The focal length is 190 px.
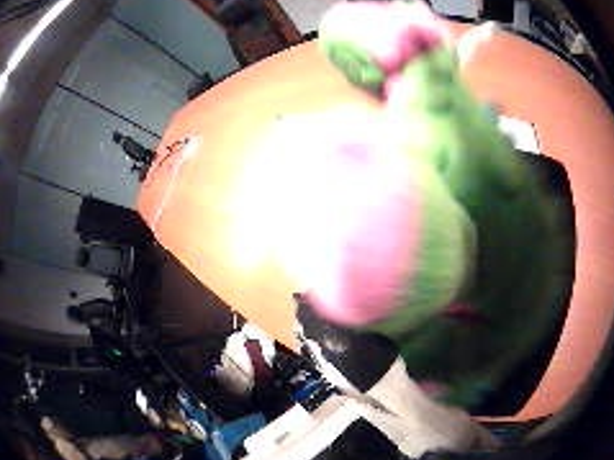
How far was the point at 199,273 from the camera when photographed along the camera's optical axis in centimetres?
75.2

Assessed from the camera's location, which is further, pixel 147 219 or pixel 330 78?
pixel 147 219

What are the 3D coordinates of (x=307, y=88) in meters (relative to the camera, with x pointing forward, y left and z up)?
(0.703, -0.014, 0.600)

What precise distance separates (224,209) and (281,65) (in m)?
0.864

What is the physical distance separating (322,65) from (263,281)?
0.936 m

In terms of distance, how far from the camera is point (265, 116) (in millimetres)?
781

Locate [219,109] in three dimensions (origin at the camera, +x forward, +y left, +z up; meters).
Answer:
(1.054, 0.563, 0.803)

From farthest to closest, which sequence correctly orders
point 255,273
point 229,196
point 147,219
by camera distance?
point 147,219 → point 229,196 → point 255,273

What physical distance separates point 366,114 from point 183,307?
102.50 inches

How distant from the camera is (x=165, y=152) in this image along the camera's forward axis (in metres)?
1.386

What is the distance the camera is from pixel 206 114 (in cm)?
114.1

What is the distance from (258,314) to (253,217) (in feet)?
1.095

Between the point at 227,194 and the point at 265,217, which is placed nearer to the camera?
the point at 265,217

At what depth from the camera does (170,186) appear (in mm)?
1117

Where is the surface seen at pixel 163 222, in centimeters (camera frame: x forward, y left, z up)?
(105.8, 93.9, 4.2)

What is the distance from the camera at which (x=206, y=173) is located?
2.976 feet

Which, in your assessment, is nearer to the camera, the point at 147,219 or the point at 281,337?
the point at 281,337

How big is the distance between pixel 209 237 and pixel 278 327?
48.7cm

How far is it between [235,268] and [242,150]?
0.524 metres

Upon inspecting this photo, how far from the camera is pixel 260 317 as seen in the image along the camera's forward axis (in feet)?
1.850

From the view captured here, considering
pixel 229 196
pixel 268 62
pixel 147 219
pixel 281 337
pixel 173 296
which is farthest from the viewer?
pixel 173 296

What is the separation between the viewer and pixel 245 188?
72.6cm

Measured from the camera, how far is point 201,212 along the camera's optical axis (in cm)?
84.2
